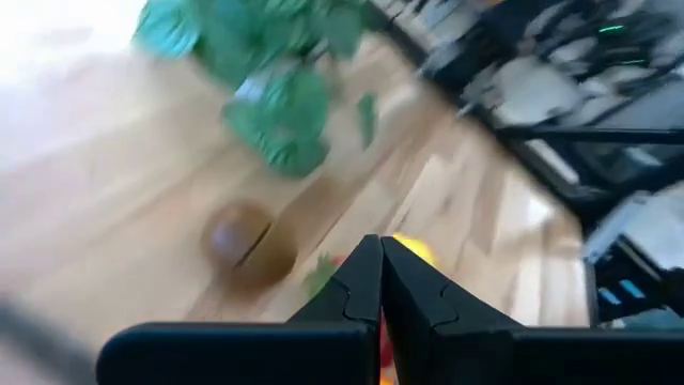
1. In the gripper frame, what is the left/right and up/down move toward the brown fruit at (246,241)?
74 millimeters to the left, 49 millimeters down
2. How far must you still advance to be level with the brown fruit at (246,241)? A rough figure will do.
105 millimeters
